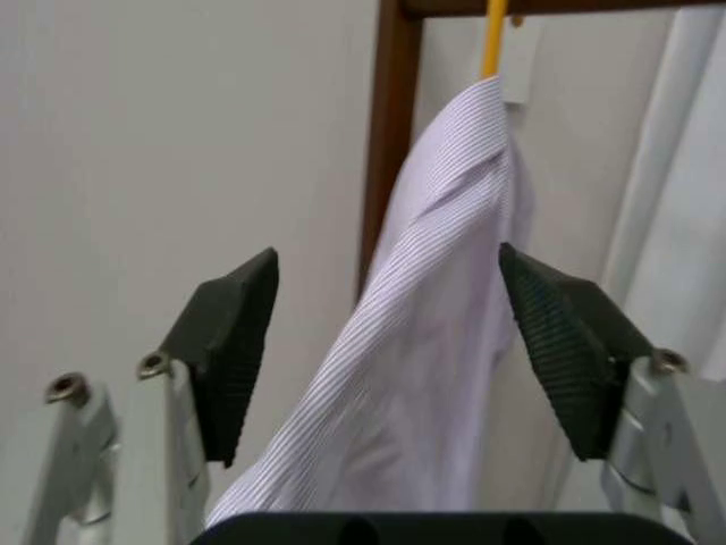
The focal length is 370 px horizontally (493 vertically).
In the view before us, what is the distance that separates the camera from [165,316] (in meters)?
0.445

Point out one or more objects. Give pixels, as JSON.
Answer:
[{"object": "shirt", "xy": [437, 342]}, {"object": "yellow hanger hook", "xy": [495, 34]}]

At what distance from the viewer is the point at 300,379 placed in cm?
51.1

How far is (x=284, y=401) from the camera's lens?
1.708 ft

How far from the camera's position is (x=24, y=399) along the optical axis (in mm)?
438
